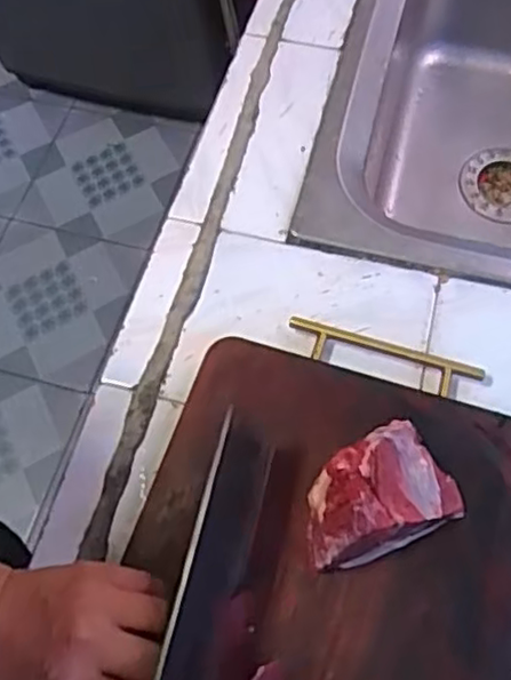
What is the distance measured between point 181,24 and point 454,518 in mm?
1079

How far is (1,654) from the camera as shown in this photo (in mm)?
419

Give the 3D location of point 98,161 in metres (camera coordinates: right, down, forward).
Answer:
(-0.320, -0.374, 1.476)

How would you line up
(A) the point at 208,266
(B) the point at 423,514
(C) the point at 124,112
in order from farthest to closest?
(C) the point at 124,112, (A) the point at 208,266, (B) the point at 423,514

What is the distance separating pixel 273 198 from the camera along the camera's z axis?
615mm

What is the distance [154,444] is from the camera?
55.6cm

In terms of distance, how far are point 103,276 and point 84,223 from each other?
129 mm

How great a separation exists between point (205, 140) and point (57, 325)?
2.657ft

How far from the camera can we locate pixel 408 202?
0.844 m

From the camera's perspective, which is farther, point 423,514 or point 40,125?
point 40,125

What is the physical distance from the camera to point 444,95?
0.886m

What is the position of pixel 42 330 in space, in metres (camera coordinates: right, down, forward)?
(-0.384, -0.028, 1.371)

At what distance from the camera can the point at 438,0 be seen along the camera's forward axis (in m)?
0.824

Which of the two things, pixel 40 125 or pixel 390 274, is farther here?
pixel 40 125

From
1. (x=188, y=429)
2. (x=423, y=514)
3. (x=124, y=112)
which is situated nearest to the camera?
(x=423, y=514)

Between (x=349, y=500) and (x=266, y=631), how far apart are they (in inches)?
3.76

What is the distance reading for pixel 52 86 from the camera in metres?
1.500

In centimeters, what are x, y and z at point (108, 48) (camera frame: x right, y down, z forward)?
(-29.3, -58.3, 138.7)

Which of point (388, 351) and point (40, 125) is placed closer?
point (388, 351)

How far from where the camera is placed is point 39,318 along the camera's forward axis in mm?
1379

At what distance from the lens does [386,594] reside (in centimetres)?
48.1

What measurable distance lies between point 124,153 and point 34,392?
0.506 metres

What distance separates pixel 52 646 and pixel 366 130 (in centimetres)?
46.6
